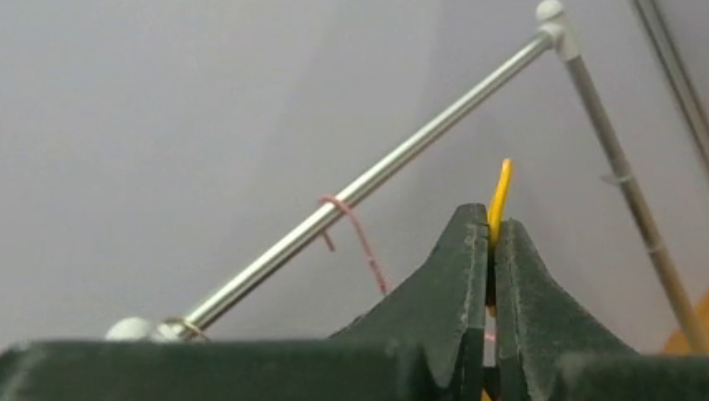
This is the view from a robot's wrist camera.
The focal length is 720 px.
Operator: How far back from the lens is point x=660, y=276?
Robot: I'd say 80.1 centimeters.
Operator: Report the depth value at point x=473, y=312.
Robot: Around 9.3 centimeters.
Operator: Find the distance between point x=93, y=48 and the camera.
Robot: About 68.3 centimeters.
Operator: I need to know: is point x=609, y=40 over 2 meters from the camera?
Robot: Nope
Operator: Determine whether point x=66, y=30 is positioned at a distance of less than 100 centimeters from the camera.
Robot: Yep
